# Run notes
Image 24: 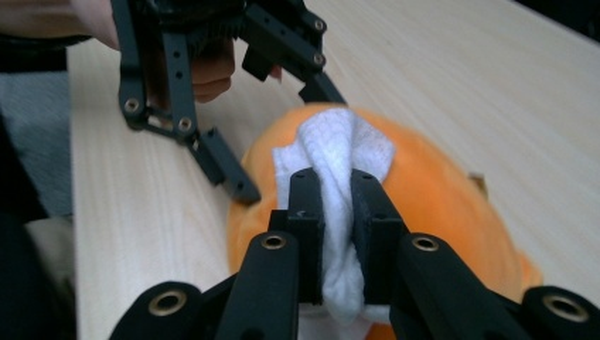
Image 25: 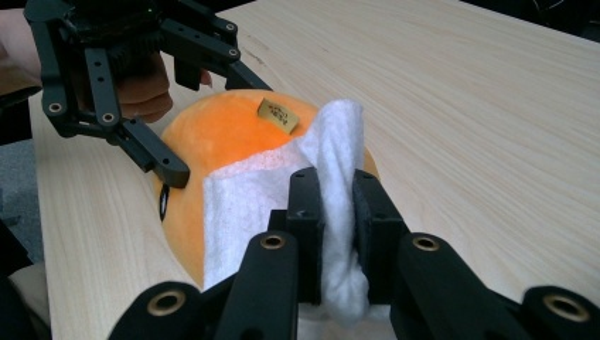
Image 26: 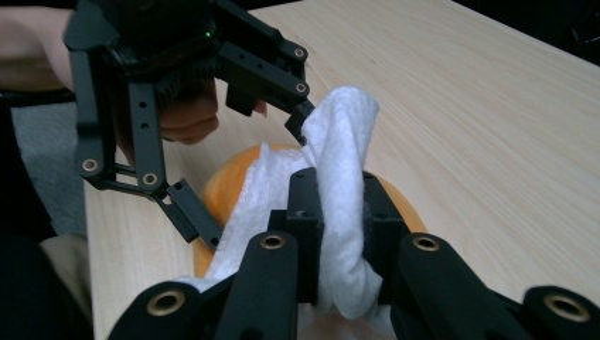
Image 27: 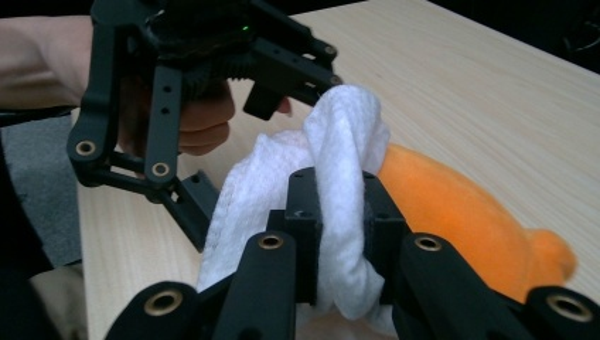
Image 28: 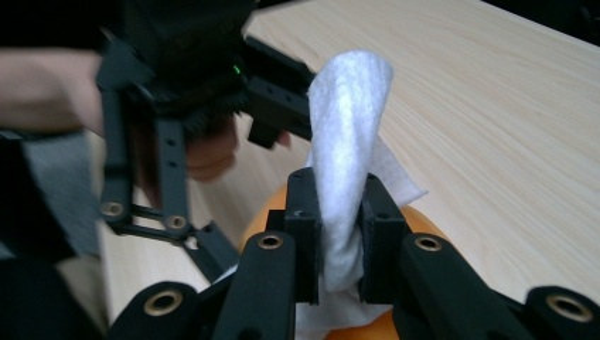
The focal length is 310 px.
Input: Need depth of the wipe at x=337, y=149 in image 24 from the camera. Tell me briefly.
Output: Around 10.8 cm.
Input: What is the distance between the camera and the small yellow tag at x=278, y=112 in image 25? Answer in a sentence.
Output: It's 13.5 cm away.
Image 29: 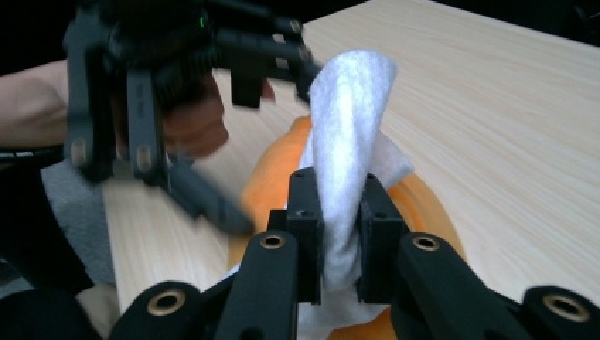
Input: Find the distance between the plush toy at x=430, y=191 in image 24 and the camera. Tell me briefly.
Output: 10.6 cm.
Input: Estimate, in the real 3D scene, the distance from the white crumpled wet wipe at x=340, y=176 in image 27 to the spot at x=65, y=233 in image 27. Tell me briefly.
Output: 117.4 cm or so.
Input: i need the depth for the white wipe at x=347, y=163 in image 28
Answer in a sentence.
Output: I'd estimate 8.4 cm.
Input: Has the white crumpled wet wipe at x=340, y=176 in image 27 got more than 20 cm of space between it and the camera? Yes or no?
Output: no
